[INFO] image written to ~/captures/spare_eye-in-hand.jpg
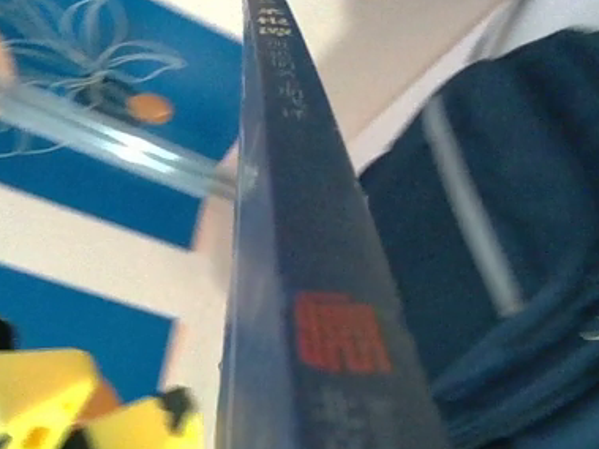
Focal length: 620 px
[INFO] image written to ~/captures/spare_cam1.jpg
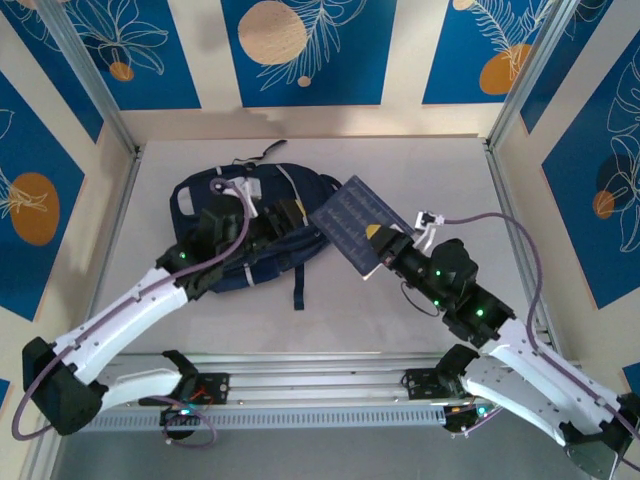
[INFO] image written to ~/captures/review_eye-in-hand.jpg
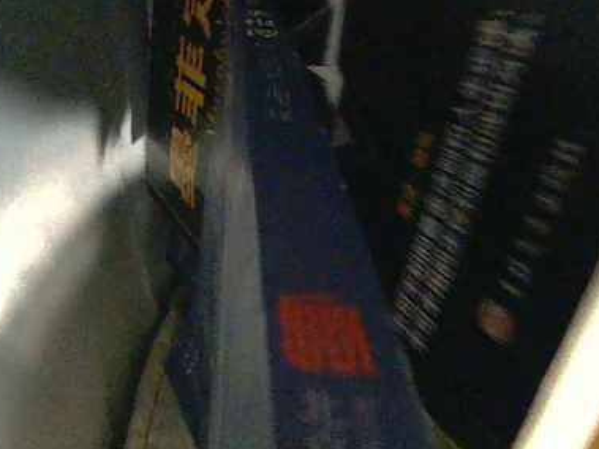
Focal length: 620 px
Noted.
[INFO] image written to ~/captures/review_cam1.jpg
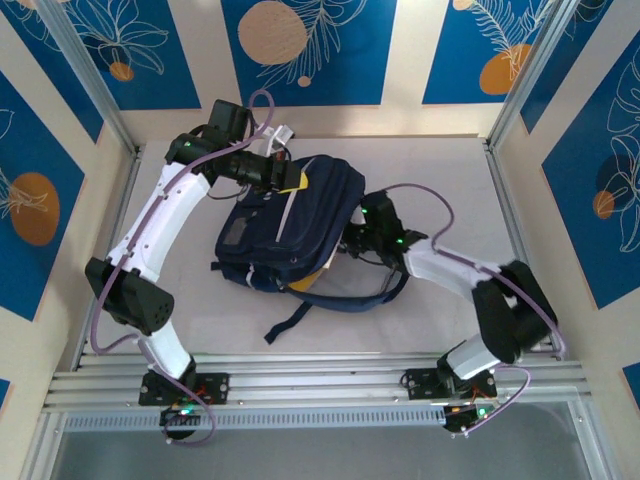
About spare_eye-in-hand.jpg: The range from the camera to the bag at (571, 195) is 329 mm.
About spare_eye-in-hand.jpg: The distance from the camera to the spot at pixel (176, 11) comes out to 724 mm.
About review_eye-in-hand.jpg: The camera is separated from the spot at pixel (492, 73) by 96 mm.
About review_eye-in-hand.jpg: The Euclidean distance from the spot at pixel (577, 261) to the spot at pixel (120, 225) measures 212 mm.
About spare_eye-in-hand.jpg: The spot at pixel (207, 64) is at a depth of 789 mm.
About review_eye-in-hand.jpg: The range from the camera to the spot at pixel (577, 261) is 86 mm.
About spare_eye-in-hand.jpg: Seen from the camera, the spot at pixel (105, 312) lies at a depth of 822 mm.
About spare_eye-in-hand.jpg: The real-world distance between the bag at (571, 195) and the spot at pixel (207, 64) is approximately 557 mm.
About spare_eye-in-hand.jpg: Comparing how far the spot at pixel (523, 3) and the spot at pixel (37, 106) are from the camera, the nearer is the spot at pixel (523, 3).
